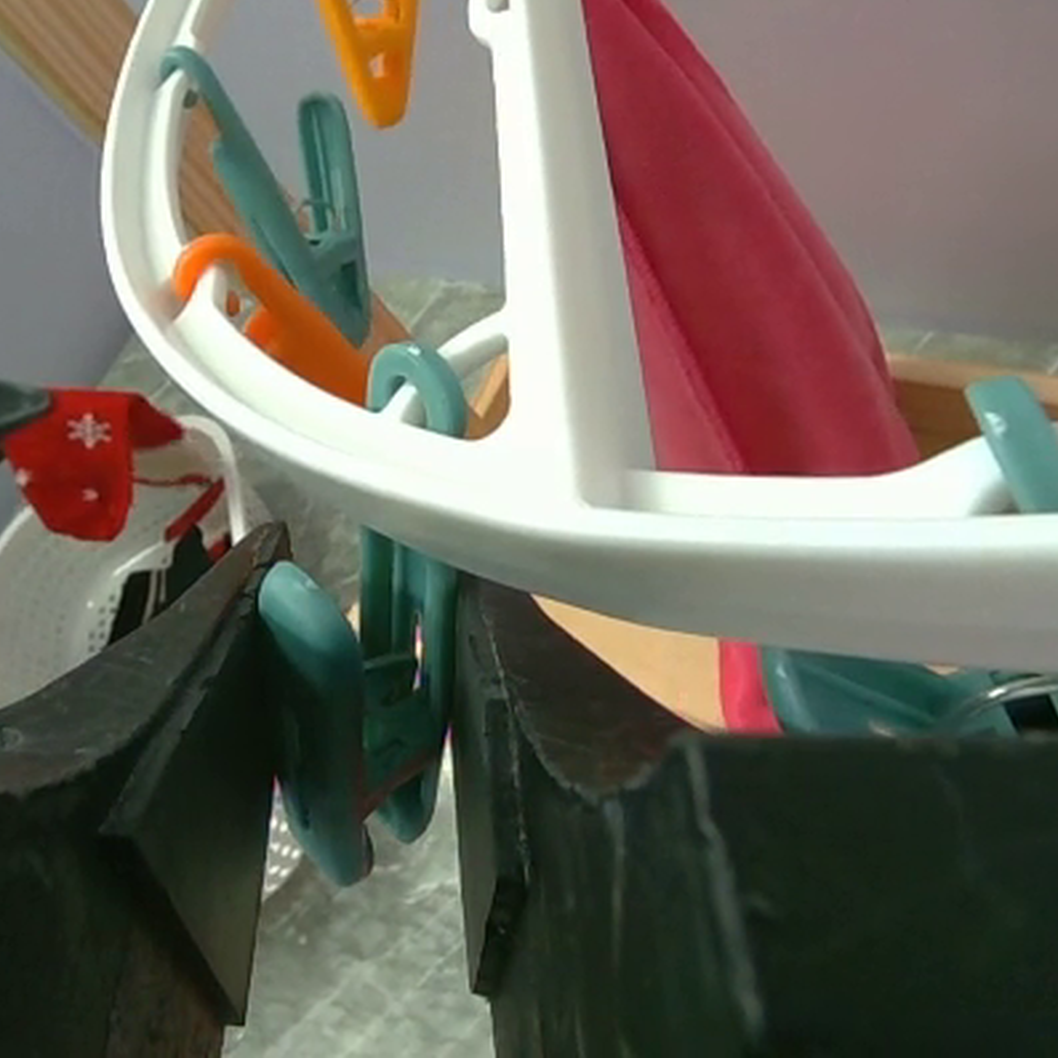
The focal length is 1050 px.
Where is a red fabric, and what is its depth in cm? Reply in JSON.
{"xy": [73, 457], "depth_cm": 62.8}
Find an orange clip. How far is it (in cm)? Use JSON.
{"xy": [286, 326], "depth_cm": 15.4}
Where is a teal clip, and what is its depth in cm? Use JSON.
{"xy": [363, 699], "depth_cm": 11.8}
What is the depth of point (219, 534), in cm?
73.8
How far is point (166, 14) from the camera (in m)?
0.208
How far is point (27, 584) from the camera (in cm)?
79.5
